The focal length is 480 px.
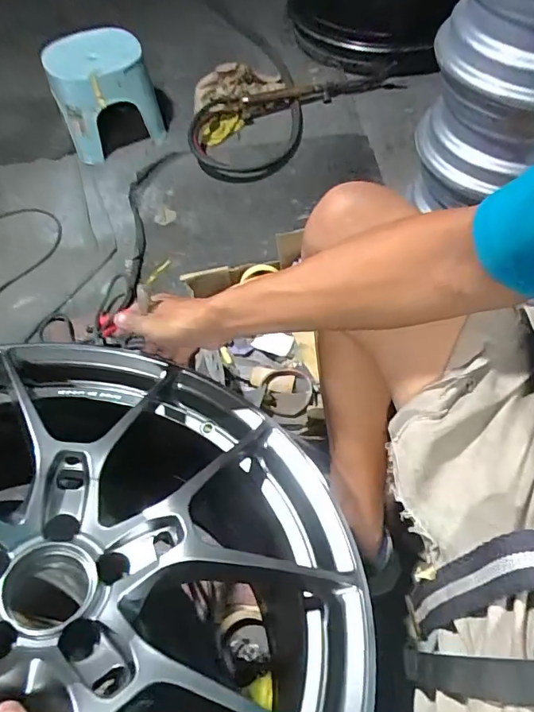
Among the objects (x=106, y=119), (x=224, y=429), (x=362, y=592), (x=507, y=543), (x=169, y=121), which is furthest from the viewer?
(x=169, y=121)

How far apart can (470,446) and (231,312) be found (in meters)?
0.243

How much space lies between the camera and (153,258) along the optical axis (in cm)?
103.3

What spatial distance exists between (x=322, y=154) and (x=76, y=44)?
0.675m

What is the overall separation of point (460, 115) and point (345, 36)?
0.717m

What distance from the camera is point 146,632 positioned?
60.5cm

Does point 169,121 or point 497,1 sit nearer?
point 497,1

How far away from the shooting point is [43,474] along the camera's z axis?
0.434m

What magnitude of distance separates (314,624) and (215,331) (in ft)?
0.934

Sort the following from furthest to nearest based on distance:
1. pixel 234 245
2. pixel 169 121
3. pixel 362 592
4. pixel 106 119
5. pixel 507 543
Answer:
pixel 169 121
pixel 106 119
pixel 234 245
pixel 362 592
pixel 507 543

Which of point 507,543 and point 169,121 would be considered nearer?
point 507,543

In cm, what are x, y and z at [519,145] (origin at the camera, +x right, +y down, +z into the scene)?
(41.6, -34.7, 79.6)

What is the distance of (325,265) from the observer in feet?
1.376

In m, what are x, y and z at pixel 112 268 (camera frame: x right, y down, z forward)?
(-0.324, -0.183, 1.013)

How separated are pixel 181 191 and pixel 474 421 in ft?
3.256

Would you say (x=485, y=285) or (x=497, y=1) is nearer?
(x=485, y=285)

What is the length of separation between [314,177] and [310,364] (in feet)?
2.125

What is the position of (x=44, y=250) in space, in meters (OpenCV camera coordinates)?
(-0.506, -0.239, 1.095)

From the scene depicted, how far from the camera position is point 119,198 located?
118.1 centimetres

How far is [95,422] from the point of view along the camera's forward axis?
610mm

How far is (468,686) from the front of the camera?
1.048 ft

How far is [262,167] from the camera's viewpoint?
119.4 cm

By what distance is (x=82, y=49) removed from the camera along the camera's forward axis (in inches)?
47.66
